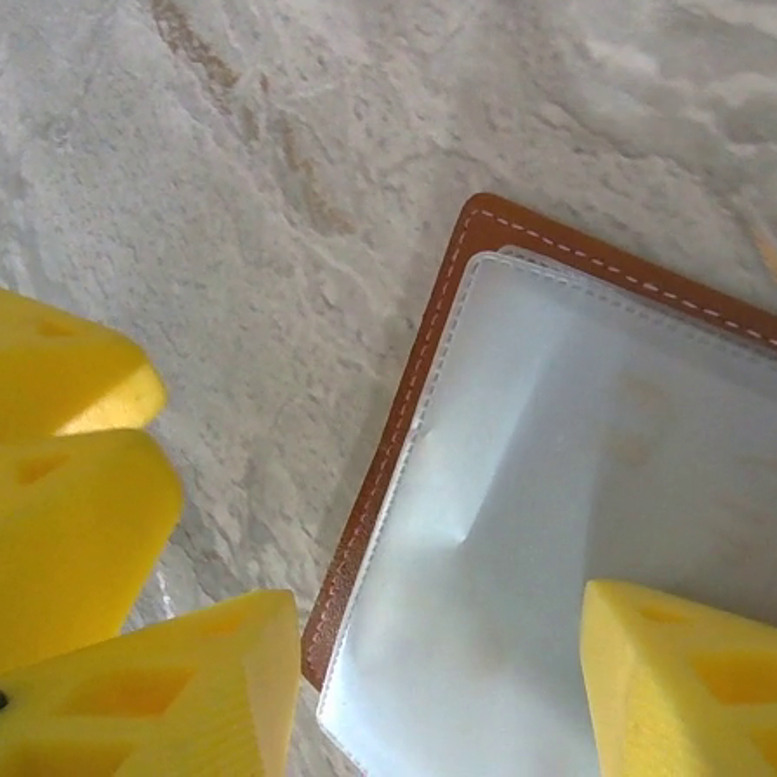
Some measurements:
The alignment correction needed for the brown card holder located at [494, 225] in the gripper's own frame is 0.9 cm to the right and 4.4 cm up.
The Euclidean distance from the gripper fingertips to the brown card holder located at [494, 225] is 6.3 cm.
